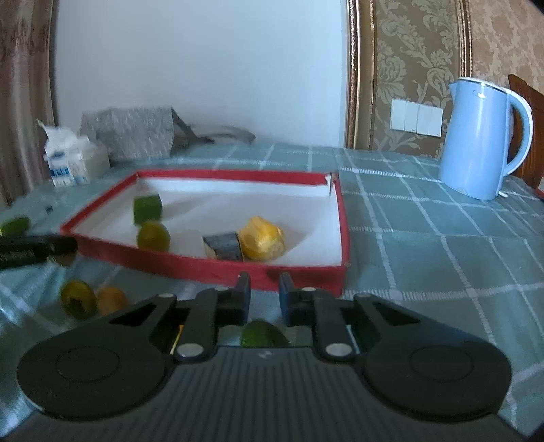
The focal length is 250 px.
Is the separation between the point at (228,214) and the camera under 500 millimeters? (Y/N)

Y

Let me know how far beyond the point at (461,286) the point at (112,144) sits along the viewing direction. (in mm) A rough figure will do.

about 334 millimeters

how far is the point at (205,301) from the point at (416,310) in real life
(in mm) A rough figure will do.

about 183 millimeters

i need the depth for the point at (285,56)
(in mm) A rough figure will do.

about 667 millimeters

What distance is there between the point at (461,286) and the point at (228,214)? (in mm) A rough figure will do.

about 284 millimeters

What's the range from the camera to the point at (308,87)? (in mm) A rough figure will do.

about 702 millimeters

